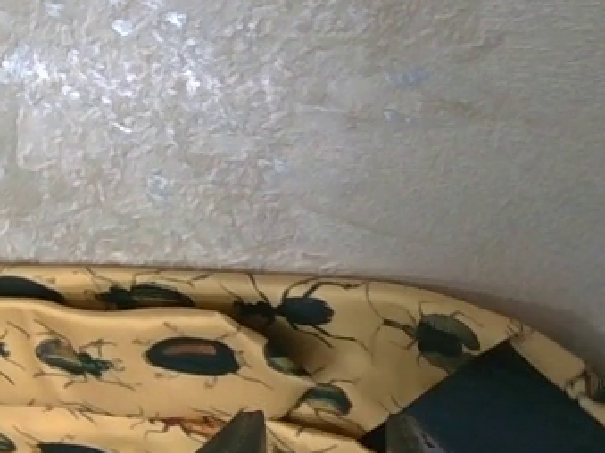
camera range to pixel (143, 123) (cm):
15.3
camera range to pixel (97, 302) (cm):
18.2
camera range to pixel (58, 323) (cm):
18.3
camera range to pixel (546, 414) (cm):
15.1
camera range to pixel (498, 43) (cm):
12.2
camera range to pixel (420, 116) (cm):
13.3
